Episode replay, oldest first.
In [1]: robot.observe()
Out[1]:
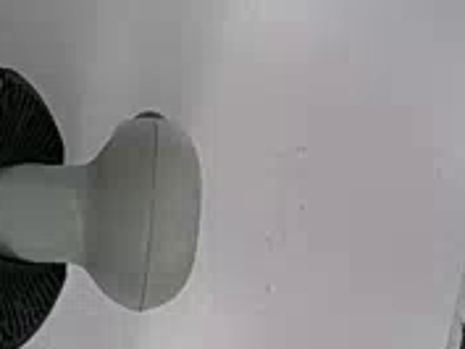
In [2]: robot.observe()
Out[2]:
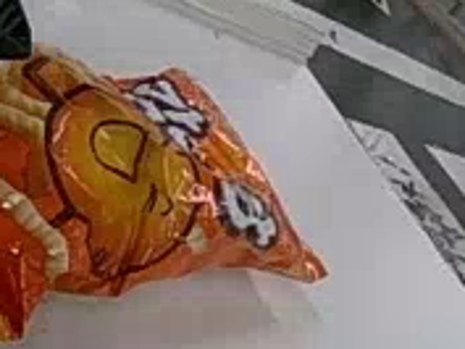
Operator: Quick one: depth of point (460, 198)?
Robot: 307.7 centimeters
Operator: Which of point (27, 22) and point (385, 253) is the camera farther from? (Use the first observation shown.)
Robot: Point (385, 253)
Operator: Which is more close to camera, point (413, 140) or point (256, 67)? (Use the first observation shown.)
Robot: Point (256, 67)
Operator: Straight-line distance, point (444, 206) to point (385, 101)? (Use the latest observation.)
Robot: 97.2 centimeters
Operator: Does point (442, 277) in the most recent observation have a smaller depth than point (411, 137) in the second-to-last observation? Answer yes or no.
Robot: No
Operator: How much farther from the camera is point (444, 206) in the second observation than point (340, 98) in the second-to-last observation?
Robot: 247.4 centimeters
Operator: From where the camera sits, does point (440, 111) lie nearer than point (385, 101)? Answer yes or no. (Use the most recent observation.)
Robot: No
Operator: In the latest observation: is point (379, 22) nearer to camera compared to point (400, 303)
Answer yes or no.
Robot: No
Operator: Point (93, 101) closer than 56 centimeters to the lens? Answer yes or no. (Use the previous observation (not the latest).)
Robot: Yes
